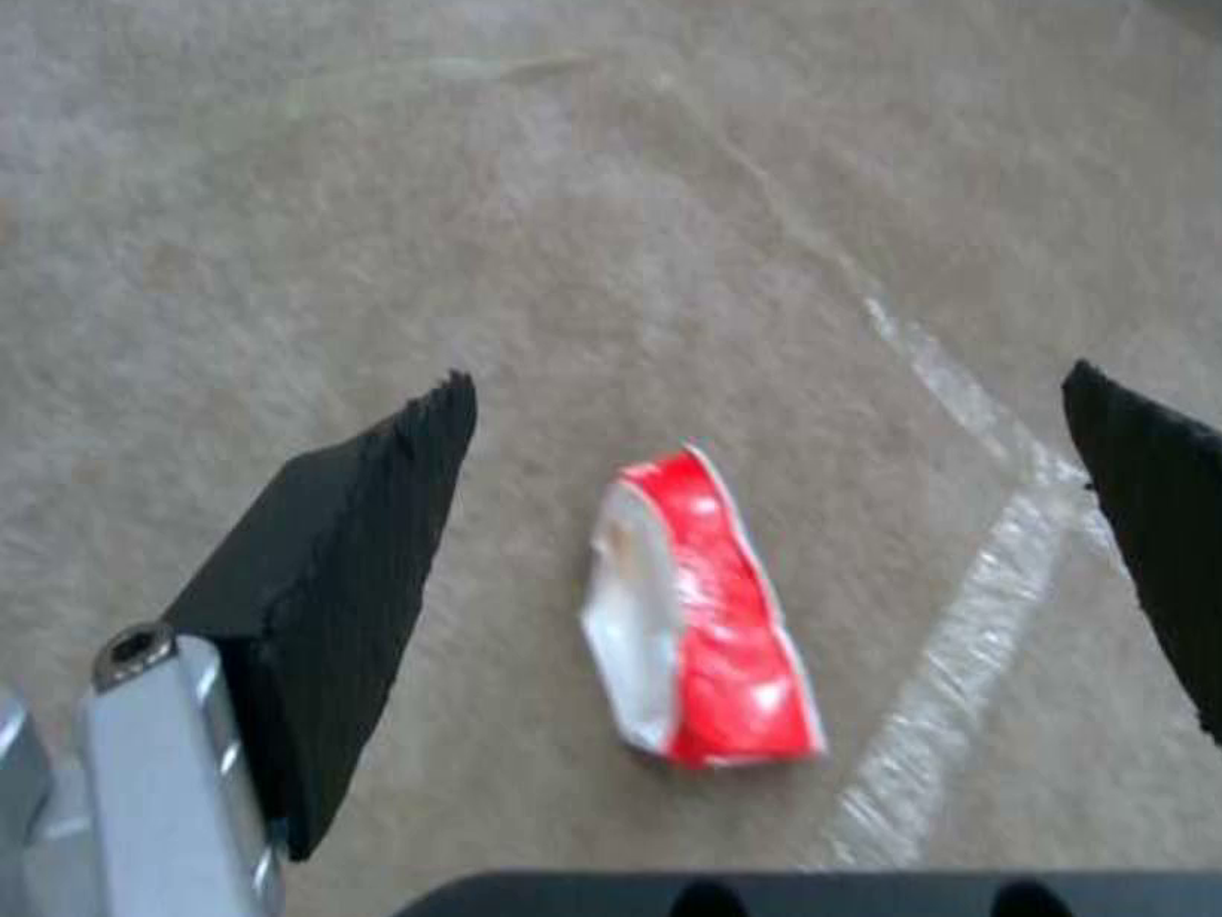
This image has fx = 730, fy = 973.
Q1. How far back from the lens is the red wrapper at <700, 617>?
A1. 357 millimeters

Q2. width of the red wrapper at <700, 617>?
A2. 104 millimeters

